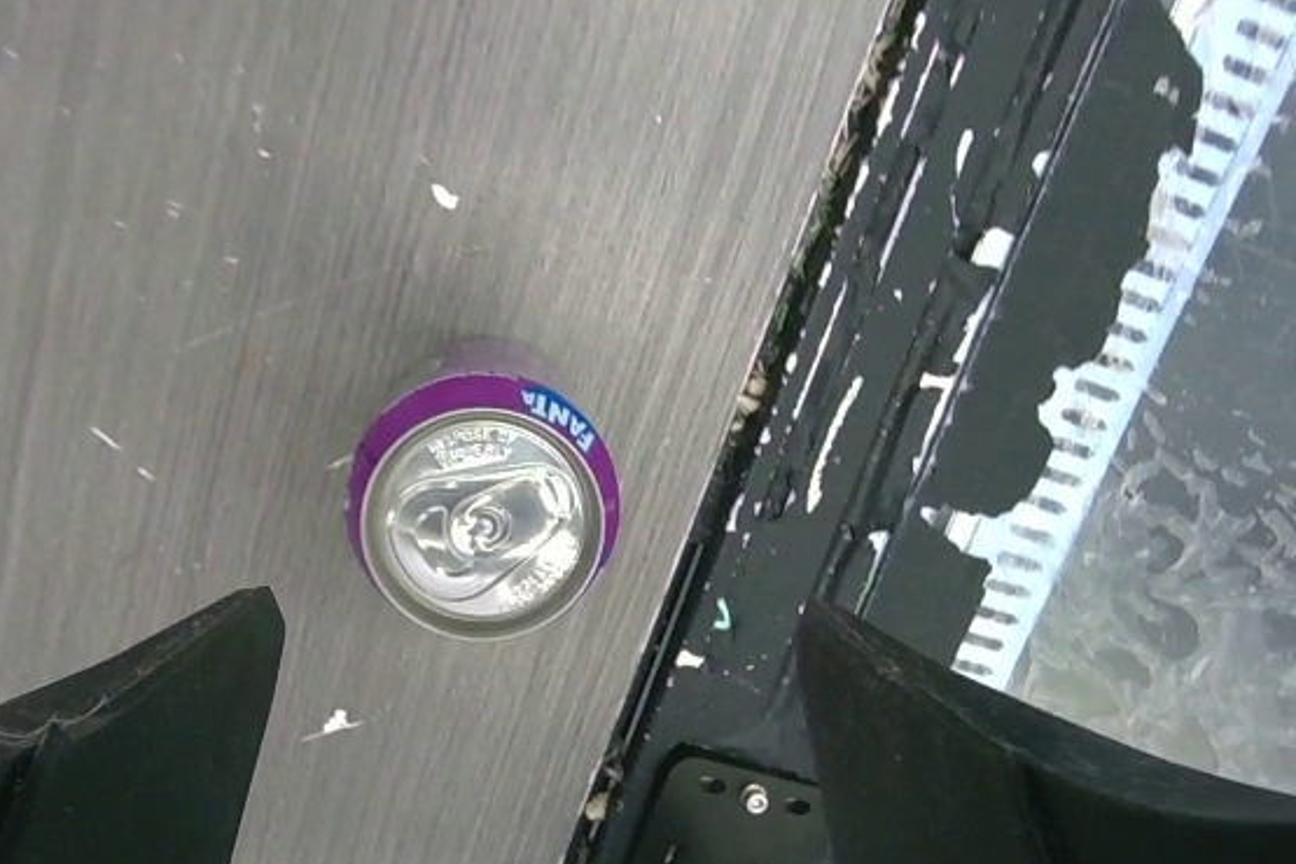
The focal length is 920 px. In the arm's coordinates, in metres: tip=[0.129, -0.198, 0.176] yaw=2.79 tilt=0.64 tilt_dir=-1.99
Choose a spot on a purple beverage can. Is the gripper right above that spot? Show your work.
Purple beverage can: at (484, 517)
Spot straight below the gripper: (526, 520)
Error right in the image ≈ -0.010 m
Error up in the image ≈ 0.001 m
Image right, in the arm's axes = (cos(yaw), sin(yaw)) = (cos(2.79), sin(2.79)) = (-0.939, 0.344)
Image up, in the arm's axes = (-sin(yaw), cos(yaw)) = (-0.344, -0.939)
Move = error right * image right + error up * image up = -0.010 * (-0.939, 0.344) + 0.001 * (-0.344, -0.939) = (0.009, -0.004) m
Target = tip + move = (0.129, -0.198) + (0.009, -0.004) = (0.138, -0.202) m
Distance to move = sqrt(0.009^2 + (-0.004)^2) = 0.010 m
Lined up (within 0.02 m)? 0.010 < 0.02, so yes
